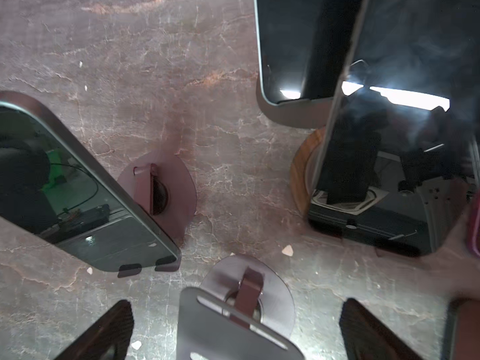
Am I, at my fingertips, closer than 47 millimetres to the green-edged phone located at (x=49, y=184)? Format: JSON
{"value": false}

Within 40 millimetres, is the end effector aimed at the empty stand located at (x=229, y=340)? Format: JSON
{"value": true}

